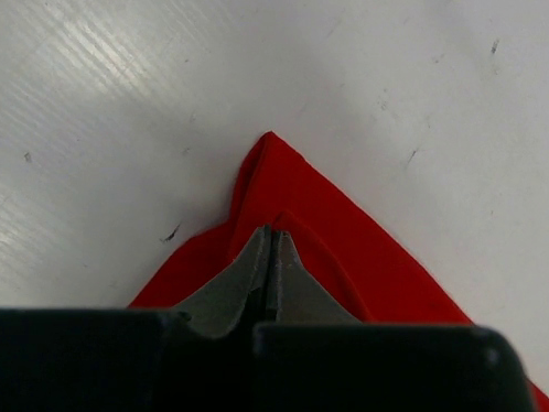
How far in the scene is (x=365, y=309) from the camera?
256mm

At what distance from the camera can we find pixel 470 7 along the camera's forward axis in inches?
9.74

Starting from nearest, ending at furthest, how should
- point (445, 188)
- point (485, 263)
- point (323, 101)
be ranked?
1. point (323, 101)
2. point (445, 188)
3. point (485, 263)

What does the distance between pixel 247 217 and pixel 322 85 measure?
0.079m

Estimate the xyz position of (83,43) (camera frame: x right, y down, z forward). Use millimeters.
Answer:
(-81, -69, 181)

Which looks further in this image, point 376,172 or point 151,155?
point 376,172

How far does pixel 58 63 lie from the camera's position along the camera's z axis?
179 millimetres

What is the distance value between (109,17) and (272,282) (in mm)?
147

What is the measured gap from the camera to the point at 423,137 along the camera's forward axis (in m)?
0.254

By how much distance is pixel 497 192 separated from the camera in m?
0.285

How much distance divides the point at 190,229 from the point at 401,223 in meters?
0.127

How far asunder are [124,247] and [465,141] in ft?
0.687

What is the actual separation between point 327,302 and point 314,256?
15.2cm

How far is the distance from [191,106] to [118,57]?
0.122ft

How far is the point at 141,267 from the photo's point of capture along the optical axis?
0.208 meters

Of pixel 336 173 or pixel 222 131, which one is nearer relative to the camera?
pixel 222 131

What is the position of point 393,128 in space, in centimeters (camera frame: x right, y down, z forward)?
(6.8, -4.5, 24.5)

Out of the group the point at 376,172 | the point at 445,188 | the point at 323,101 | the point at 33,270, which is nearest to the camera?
the point at 33,270

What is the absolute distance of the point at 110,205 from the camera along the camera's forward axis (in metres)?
0.198

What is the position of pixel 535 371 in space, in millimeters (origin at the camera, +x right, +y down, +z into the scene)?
(207, 132, 337)

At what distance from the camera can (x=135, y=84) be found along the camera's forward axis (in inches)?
7.54

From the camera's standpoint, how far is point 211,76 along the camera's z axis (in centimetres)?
20.2

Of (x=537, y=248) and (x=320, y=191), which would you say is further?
(x=537, y=248)
